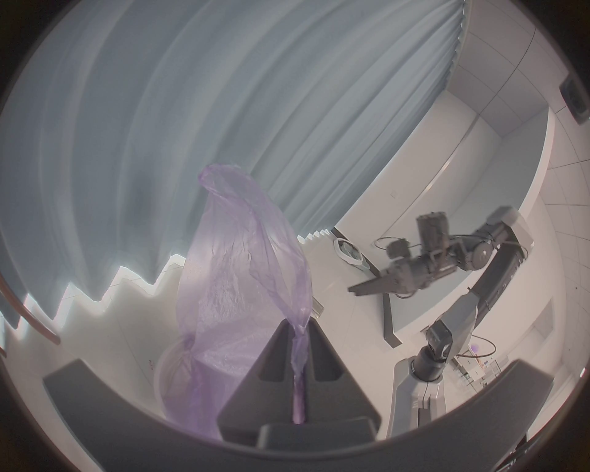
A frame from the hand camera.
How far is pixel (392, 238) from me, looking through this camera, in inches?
Around 73.1in
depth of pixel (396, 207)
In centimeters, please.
Around 177.2cm
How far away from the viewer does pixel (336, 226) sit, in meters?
Around 2.112m
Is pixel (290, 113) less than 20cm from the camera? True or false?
False
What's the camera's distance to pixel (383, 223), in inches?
Around 73.6in
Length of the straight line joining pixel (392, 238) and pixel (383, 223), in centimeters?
Around 23.2cm
